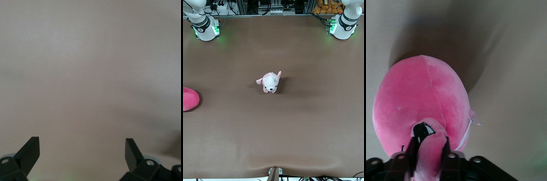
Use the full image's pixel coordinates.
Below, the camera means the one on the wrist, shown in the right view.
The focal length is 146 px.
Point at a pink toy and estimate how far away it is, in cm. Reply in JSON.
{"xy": [419, 101], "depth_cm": 17.0}
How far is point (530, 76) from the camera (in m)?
0.277
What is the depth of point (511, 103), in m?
0.324
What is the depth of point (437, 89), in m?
0.178
